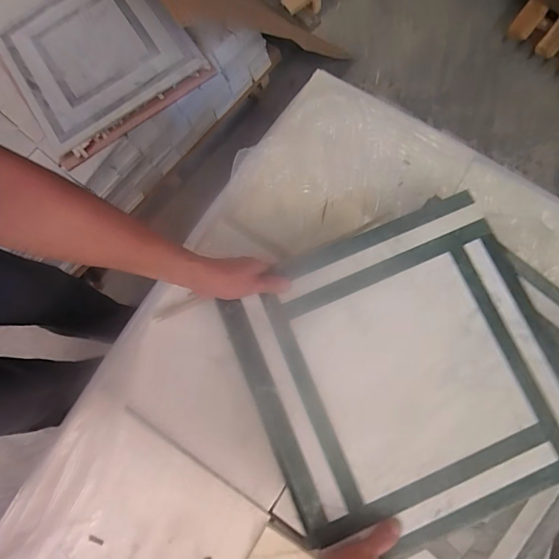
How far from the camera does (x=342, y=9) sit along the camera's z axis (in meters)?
1.278

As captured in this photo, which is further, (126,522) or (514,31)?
(514,31)

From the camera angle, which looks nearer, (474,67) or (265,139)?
(265,139)

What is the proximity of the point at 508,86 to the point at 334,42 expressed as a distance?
0.576 metres

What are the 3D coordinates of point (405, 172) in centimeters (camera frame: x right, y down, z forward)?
(21.8, -18.6, 67.0)

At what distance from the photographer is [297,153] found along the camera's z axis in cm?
67.6

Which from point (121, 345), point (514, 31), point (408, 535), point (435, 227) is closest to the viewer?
point (408, 535)

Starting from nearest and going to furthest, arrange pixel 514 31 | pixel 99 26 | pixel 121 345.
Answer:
pixel 121 345, pixel 99 26, pixel 514 31

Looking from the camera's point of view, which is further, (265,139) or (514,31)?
(514,31)

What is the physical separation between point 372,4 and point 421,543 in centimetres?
144.4

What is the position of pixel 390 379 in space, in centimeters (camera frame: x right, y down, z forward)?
(14.9, 13.3, 53.5)

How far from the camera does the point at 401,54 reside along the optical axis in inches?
48.50

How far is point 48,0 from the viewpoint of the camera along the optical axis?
3.509 feet

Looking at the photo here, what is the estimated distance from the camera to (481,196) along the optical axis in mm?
653

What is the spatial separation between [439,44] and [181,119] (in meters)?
0.855

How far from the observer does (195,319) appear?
64.8 cm

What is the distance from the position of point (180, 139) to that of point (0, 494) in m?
1.215

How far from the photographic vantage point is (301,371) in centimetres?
55.1

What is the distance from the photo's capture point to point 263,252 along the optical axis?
2.189 ft

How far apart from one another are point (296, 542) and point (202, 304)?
0.370 meters

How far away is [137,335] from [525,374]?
0.568 metres

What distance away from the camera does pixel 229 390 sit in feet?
2.089

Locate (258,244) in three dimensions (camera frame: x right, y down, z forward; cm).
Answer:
(-3.6, -6.0, 66.9)
